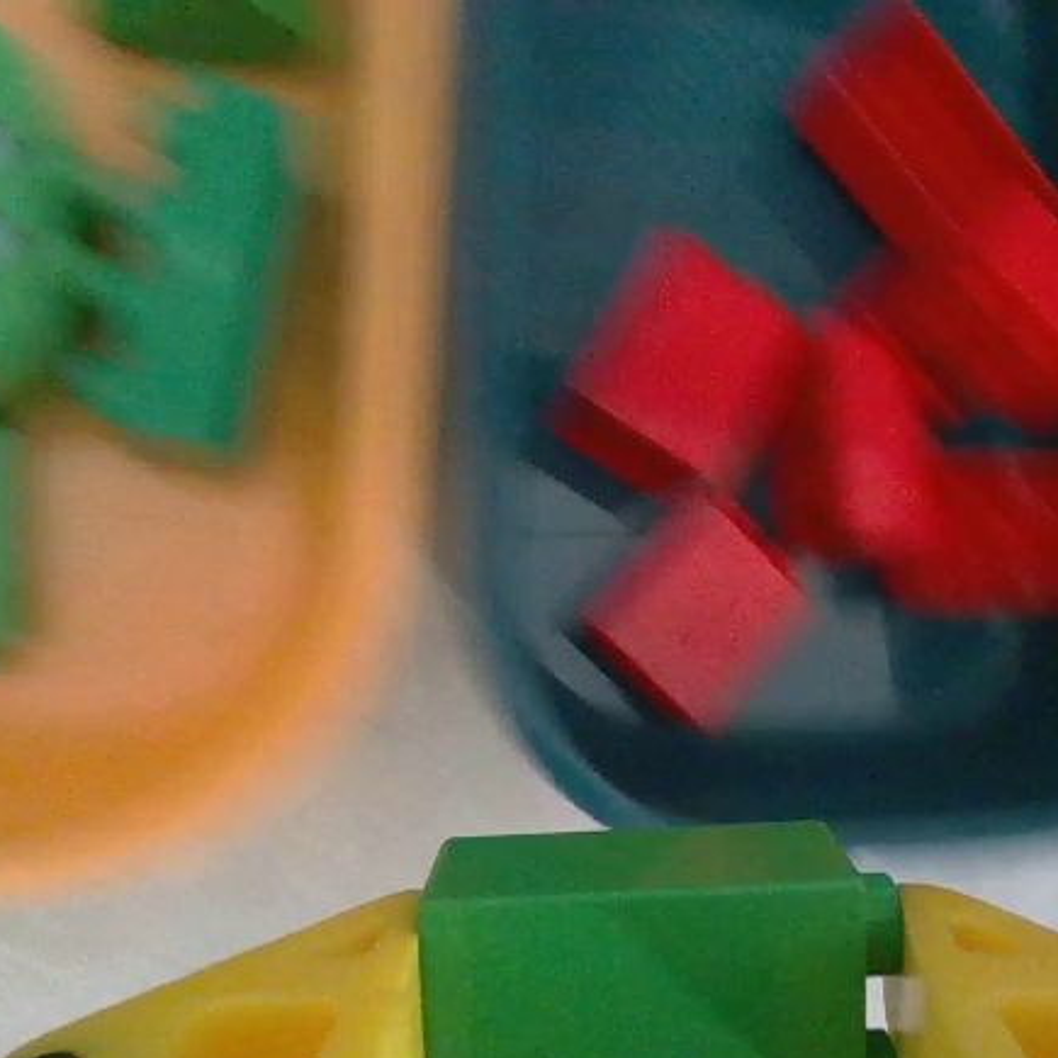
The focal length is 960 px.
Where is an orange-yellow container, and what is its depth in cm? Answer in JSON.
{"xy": [215, 626], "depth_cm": 18.5}
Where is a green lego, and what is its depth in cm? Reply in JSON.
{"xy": [648, 995], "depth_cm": 7.8}
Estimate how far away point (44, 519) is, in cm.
17.7
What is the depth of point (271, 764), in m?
0.129
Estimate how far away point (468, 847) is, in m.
0.090
